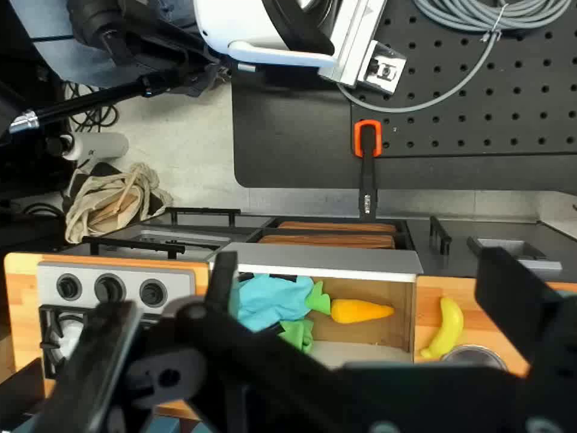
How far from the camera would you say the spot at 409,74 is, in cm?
48.8 cm
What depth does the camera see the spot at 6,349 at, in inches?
50.3 in
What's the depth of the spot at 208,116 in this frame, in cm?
135.0 cm
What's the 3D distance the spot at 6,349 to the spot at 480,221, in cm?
139.4 cm
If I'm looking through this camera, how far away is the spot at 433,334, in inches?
26.4 in
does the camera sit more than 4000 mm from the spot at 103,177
No
